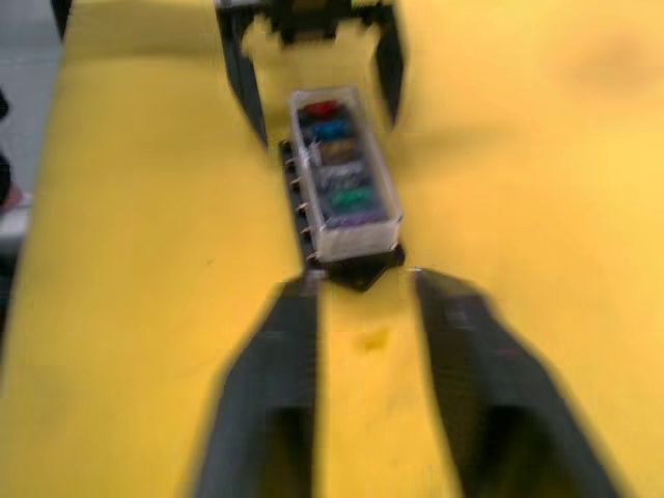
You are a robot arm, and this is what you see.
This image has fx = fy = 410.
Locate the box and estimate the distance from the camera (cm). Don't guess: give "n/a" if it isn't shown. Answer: 341,175, 20 cm
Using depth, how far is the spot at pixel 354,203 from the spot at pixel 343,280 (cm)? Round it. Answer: 4 cm.
